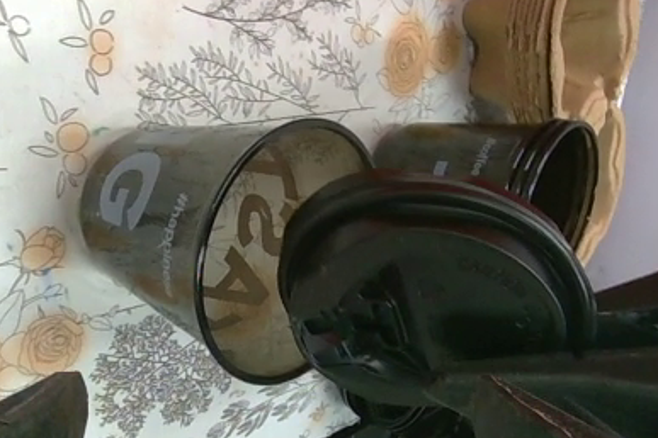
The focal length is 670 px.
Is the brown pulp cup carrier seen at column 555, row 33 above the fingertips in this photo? yes
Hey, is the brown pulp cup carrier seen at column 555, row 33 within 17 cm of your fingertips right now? no
